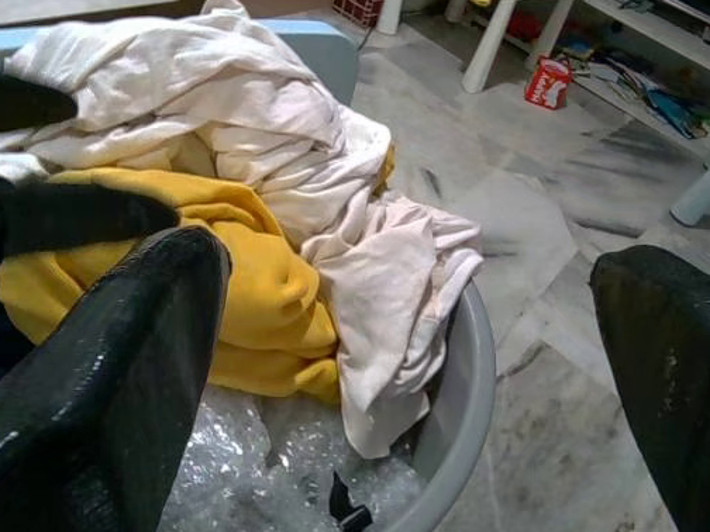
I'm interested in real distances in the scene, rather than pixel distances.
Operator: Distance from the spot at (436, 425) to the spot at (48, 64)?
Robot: 32.6 centimeters
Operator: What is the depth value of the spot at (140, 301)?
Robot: 7.1 centimeters
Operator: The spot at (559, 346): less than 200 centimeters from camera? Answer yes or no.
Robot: Yes
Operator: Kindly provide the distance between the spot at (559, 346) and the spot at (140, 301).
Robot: 124.2 centimeters
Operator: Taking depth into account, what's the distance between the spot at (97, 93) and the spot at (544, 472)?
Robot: 94.0 centimeters
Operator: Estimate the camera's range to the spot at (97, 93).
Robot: 35.5 centimeters
